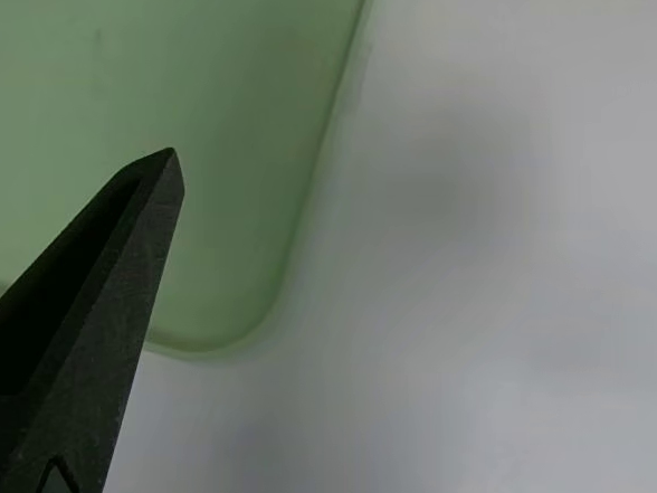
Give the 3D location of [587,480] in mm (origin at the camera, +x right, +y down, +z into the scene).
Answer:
(97, 88, 268)

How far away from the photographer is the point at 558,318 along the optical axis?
0.277 metres

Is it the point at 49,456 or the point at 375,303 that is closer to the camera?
the point at 49,456

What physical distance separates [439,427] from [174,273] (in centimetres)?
11.9

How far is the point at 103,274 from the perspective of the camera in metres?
0.092

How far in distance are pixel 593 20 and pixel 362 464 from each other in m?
0.202

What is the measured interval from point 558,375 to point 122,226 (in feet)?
0.708

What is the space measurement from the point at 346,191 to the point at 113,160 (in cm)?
9.6

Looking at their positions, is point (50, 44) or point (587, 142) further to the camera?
point (50, 44)

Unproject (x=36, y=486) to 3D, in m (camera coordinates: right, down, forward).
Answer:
(-0.028, 0.023, 0.074)

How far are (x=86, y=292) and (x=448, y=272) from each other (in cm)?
20.9

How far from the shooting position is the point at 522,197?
0.284 meters

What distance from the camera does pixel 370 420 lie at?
0.280 meters

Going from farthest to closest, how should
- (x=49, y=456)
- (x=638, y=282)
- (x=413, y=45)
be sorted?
(x=413, y=45) > (x=638, y=282) > (x=49, y=456)

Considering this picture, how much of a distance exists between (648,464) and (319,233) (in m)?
0.153

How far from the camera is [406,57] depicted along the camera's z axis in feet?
0.971

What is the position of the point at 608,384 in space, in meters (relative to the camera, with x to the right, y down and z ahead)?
(0.107, 0.053, 0.272)

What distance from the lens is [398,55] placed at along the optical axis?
296mm

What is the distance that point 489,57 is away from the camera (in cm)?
29.3

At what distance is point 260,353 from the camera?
0.943 feet

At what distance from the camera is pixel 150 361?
0.957 feet

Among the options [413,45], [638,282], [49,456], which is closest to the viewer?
[49,456]

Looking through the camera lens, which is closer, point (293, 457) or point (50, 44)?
point (293, 457)
